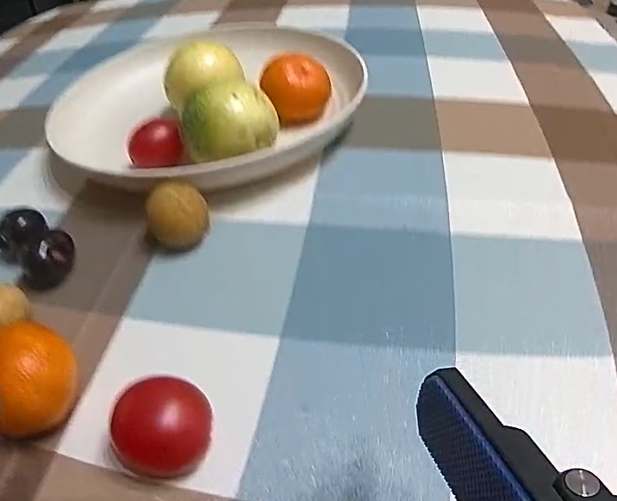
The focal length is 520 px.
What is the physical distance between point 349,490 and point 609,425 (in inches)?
3.73

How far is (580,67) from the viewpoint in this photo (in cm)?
35.1

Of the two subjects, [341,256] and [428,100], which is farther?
[428,100]

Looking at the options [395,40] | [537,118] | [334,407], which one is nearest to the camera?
[334,407]

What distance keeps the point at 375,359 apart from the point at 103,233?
14.6 cm

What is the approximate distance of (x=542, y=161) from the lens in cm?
26.5

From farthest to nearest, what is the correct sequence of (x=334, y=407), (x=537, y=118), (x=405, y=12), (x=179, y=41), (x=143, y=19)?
(x=143, y=19) → (x=405, y=12) → (x=179, y=41) → (x=537, y=118) → (x=334, y=407)

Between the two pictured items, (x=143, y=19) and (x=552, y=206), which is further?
(x=143, y=19)

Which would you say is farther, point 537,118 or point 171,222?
point 537,118

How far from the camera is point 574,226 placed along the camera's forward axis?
22.6cm

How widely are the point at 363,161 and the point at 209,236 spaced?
3.63 inches

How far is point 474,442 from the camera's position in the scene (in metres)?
0.091

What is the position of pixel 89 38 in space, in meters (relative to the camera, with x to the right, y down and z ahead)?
(-0.220, -0.222, 0.474)

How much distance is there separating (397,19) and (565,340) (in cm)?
34.5

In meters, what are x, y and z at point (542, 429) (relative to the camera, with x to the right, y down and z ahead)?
(0.082, 0.060, 0.157)

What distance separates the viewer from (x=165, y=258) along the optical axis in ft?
0.745

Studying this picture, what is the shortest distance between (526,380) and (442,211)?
94mm

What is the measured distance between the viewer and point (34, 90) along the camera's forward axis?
0.390 metres

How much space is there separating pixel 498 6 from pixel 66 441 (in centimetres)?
50.7

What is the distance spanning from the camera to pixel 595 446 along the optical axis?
0.491 ft

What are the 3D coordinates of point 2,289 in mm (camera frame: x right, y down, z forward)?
(-124, 17, 187)

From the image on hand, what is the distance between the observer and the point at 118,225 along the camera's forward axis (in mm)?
246

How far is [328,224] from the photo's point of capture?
23.8 centimetres
